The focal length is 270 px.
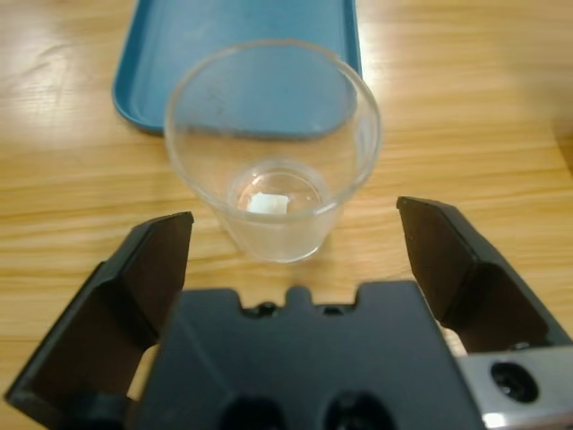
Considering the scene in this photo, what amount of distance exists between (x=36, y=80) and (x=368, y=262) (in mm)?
279

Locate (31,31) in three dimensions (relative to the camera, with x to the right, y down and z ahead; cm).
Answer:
(-22.0, -16.9, 21.0)

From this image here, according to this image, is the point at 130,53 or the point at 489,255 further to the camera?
the point at 130,53

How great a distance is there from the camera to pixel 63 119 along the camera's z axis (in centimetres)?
18.5

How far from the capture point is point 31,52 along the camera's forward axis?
0.203m

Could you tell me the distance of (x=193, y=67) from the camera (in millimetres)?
200

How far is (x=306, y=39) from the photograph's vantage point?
0.691ft

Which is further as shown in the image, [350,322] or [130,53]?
[130,53]

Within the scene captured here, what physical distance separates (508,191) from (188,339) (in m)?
0.217

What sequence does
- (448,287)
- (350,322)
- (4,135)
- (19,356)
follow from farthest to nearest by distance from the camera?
(4,135) > (19,356) > (448,287) > (350,322)

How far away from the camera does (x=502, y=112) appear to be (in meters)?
0.200

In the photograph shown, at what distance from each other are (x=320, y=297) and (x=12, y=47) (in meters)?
0.318

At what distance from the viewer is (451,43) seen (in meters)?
0.219

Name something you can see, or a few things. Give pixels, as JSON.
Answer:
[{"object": "clear glass", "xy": [273, 149]}]

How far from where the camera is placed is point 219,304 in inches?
2.26

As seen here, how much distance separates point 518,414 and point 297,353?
38 millimetres

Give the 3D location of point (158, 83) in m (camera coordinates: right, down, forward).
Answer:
(-0.099, -0.109, 0.195)

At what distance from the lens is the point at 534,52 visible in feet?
0.727
